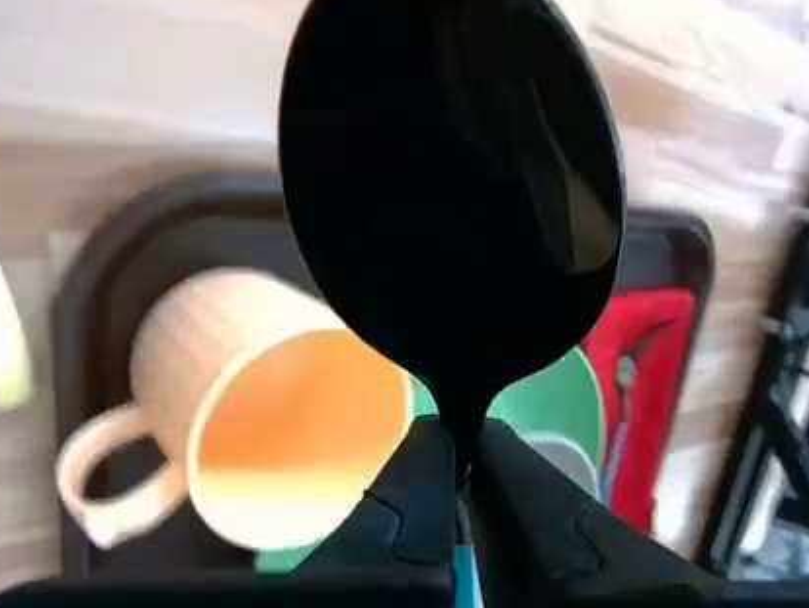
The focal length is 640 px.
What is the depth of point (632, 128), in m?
0.410
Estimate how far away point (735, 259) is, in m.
0.546
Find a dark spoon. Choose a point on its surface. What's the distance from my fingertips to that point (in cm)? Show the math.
Where the fingertips would meet: pixel (471, 452), depth ≈ 11.0 cm
Dark spoon: pixel (452, 171), depth ≈ 8.9 cm
Ahead = object depth - fingertip depth = 8.9 - 11.0 = -2.1 cm
Right of the fingertips ≈ -0.5 cm
Down from the fingertips ≈ -4.3 cm
Straight-line distance = sqrt(ahead^2 + right^2 + down^2) = sqrt((-2.1)^2 + (-0.5)^2 + (-4.3)^2) = 4.8 cm
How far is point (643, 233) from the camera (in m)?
0.443
